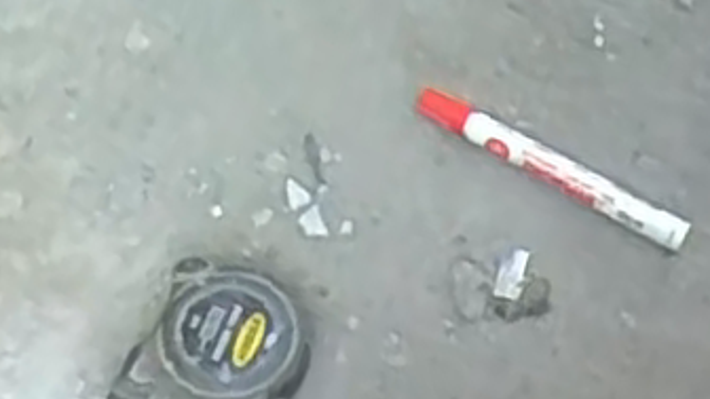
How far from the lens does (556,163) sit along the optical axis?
702mm

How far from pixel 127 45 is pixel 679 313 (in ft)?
1.026

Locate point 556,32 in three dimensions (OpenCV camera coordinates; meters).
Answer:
(0.105, -0.087, 0.746)

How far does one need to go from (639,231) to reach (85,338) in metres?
0.266

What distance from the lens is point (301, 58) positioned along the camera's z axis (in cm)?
74.3

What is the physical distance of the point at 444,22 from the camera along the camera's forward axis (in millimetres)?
747

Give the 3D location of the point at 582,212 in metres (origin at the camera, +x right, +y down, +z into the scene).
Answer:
(0.110, 0.006, 0.696)

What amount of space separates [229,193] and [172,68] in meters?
0.078

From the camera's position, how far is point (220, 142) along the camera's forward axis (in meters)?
0.726

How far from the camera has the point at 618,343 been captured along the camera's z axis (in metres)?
0.680

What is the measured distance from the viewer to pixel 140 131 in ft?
2.398

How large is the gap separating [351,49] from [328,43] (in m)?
0.012

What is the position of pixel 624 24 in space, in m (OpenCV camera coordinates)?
(0.140, -0.092, 0.744)

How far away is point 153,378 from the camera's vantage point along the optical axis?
0.628 metres

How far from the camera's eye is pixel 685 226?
68.6 centimetres

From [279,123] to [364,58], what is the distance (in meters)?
0.058

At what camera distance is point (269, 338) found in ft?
2.080

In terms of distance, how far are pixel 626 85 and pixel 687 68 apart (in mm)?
33
